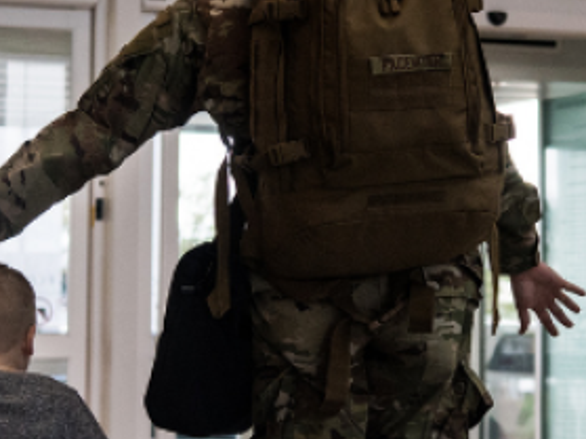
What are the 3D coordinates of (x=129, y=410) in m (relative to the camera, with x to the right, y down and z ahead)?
(-0.80, 0.93, 16.81)

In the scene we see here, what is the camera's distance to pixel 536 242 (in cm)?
585

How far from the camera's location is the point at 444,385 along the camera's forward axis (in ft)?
17.4

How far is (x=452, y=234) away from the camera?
5.09 metres

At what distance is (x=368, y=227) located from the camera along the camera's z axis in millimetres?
5018

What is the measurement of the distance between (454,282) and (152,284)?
1185 centimetres

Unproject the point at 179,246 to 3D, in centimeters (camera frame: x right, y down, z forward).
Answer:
(-57, 14, 1737)

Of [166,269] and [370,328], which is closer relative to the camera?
[370,328]

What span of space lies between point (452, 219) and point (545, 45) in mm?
14592

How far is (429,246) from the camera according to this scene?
5.07 meters

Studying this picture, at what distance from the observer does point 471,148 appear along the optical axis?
512 cm

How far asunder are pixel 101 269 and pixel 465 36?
11.9 metres

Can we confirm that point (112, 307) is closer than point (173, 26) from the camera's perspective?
No

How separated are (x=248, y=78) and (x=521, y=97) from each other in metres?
17.8

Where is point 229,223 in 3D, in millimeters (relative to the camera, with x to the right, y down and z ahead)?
(-96, 6, 5292)

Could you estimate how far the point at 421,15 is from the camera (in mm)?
5059

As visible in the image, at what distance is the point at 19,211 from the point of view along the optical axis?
5.34 m

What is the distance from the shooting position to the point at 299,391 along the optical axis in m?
5.22

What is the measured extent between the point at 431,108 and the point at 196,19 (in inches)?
18.2

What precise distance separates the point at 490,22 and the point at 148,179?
2116 mm
